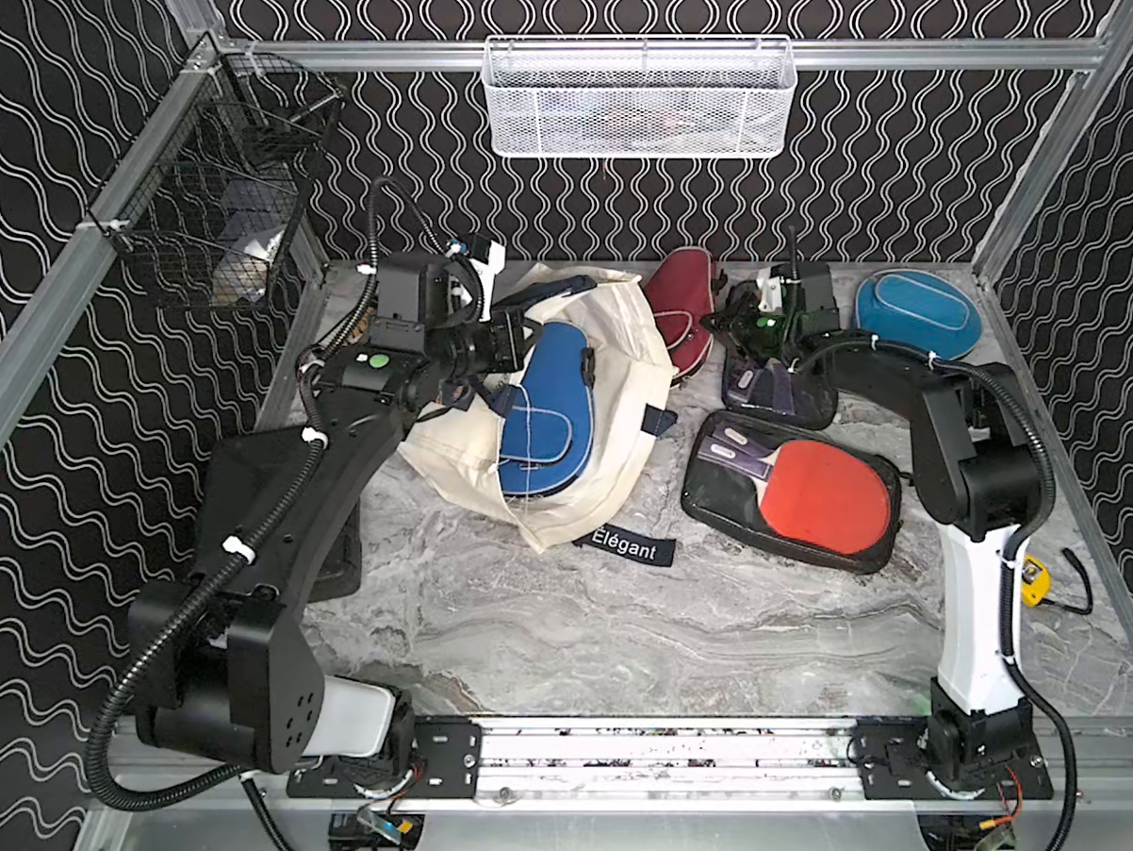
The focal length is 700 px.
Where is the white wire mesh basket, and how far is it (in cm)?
(636, 96), 129.8 cm
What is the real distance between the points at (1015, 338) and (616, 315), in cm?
72.2
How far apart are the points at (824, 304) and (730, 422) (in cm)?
24.8
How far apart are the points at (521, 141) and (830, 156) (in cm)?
49.9
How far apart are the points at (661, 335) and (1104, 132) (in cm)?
69.3
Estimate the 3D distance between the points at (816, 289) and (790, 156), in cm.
34.7
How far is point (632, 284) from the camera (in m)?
0.871
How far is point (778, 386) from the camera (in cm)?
105.3
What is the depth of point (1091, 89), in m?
0.973
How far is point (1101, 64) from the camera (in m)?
0.942
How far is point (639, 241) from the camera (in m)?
1.238
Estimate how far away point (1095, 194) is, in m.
0.997
